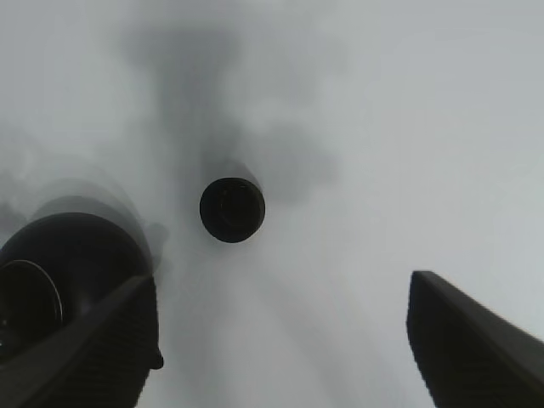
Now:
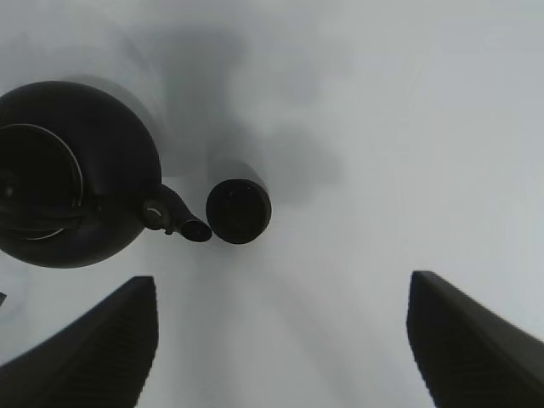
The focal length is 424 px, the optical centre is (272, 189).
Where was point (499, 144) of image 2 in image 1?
[491, 142]
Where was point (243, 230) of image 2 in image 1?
[237, 229]
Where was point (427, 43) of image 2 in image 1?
[420, 42]
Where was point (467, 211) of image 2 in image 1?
[460, 209]
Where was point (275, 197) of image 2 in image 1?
[270, 196]
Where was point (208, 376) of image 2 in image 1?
[202, 376]
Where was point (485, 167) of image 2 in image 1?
[478, 165]
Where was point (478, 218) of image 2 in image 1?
[472, 216]
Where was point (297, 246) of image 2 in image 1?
[292, 245]
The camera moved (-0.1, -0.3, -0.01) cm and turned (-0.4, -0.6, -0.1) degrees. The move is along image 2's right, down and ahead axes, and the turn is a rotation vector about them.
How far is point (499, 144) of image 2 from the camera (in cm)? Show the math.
In image 1: (491, 142)
Lens distortion: small
Corrected for the turn = (491, 142) rotated by (0.4, 0.6, 0.1) degrees = (497, 139)
Shift in y = 139 − 144 = -5 px, too small to triangulate
Estimated depth ≈ 29.0 cm
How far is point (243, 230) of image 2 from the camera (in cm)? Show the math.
In image 1: (237, 229)
Lens distortion: small
Corrected for the turn = (237, 229) rotated by (0.4, 0.6, 0.1) degrees = (241, 226)
Shift in y = 226 − 230 = -4 px, too small to triangulate
Estimated depth ≈ 32.4 cm
